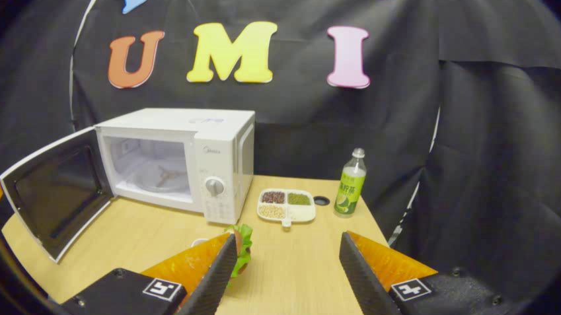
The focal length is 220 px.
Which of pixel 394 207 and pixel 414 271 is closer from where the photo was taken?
pixel 414 271

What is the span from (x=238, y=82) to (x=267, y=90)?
120 mm

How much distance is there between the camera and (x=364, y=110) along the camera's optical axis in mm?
758

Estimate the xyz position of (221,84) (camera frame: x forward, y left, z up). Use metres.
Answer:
(0.760, 0.231, 0.321)

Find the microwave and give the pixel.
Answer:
(174, 158)

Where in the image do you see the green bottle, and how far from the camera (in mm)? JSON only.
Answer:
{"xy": [349, 184], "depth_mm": 513}

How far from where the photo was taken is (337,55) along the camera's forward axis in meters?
0.689

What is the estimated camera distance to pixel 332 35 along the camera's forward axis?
662 mm

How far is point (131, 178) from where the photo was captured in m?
0.561

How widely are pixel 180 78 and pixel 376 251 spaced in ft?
2.922

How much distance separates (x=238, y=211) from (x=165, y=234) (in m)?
0.200

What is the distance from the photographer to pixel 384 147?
79.4cm

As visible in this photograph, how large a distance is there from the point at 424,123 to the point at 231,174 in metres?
0.790

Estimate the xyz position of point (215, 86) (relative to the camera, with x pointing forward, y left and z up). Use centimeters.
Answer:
(76.1, 25.5, 31.7)

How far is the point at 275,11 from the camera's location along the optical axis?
66.1 cm

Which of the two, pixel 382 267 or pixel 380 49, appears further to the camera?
pixel 380 49

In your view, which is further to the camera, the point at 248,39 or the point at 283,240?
the point at 248,39

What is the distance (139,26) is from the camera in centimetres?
59.5

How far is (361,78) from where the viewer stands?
0.710 metres
